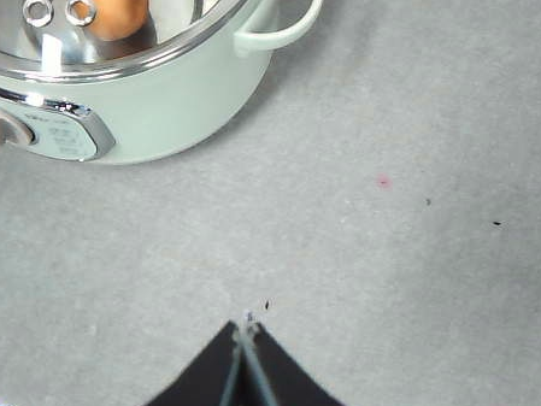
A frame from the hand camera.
The point at (81, 77) or the point at (351, 184), which one's closer? point at (81, 77)
is the pot at (156, 99) closer than 20 cm to the camera
(yes/no) no
Please tell me the depth of the point at (76, 305) as seen from the camera. Measure in cm. Just the number. 38.6
Depth to the point at (9, 272), please. Measure in cm. Just the number. 38.9
